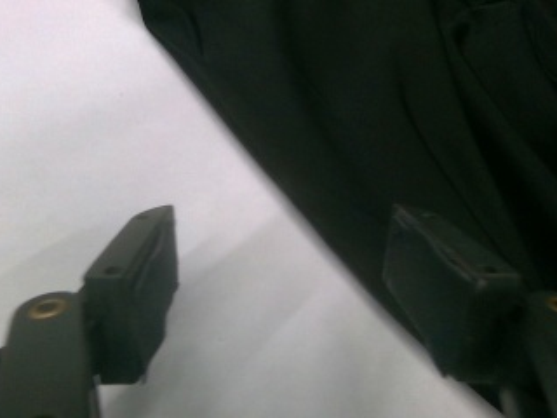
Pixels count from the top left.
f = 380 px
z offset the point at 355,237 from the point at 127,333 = 0.072m
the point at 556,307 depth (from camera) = 0.068m
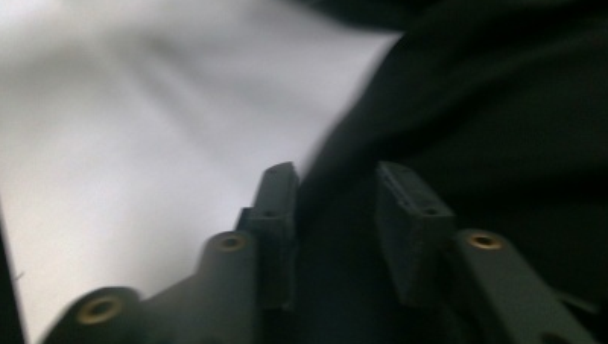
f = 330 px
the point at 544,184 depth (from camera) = 0.133m
